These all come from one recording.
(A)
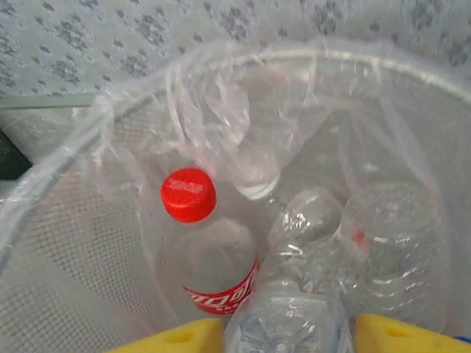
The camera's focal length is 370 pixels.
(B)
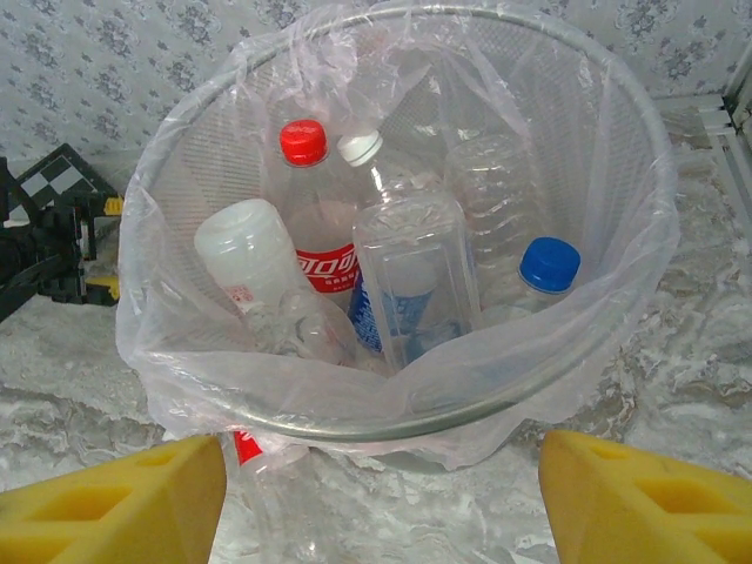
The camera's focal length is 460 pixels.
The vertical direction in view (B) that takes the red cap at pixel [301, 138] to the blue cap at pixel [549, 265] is down.
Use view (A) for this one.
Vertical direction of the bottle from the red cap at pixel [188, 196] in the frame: down
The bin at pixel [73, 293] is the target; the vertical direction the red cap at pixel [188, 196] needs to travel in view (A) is down.
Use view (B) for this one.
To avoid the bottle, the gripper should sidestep right.
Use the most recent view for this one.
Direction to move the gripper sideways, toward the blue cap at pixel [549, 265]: right.
